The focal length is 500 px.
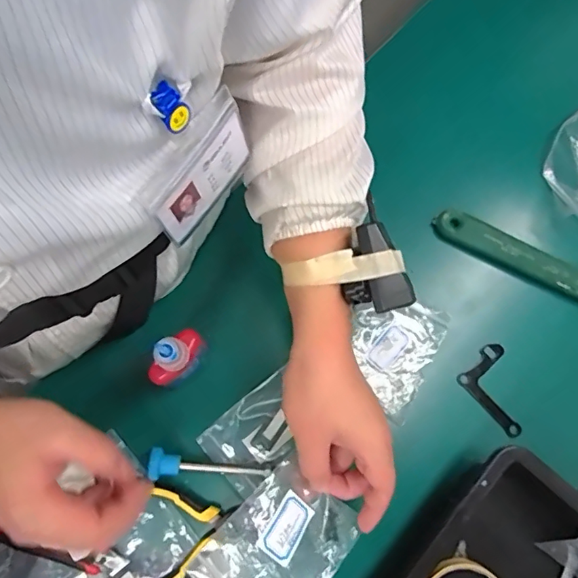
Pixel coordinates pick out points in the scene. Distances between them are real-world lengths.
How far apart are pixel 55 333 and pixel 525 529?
0.467 meters

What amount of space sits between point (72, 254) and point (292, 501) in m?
0.269

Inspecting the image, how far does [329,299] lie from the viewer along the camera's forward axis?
1.310 feet

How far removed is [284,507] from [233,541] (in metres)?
0.049

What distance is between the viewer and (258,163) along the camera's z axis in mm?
411

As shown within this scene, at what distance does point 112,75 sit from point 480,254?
1.418 ft

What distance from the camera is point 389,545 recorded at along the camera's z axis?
51.9 cm

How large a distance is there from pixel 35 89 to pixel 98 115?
0.037 metres

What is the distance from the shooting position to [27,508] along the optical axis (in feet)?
1.098

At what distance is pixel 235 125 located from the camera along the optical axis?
0.365 meters

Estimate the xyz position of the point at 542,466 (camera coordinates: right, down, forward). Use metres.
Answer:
(0.214, 0.150, 0.425)

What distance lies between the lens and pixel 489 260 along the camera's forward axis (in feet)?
1.818

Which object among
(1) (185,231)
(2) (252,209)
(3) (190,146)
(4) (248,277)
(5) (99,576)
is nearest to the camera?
(3) (190,146)

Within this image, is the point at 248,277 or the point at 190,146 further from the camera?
the point at 248,277

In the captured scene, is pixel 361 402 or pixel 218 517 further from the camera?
pixel 218 517

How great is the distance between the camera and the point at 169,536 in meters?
0.479

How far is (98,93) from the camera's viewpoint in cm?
25.3

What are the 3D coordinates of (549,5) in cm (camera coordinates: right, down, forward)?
(39.9, -43.5, 77.2)

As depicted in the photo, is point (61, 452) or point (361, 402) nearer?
point (61, 452)

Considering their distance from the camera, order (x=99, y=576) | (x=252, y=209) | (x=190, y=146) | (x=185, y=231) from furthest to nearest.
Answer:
(x=99, y=576)
(x=252, y=209)
(x=185, y=231)
(x=190, y=146)

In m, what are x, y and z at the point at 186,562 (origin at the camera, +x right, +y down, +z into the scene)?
(-0.096, 0.254, 0.468)

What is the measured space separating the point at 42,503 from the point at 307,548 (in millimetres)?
210

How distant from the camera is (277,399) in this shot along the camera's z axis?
0.506m
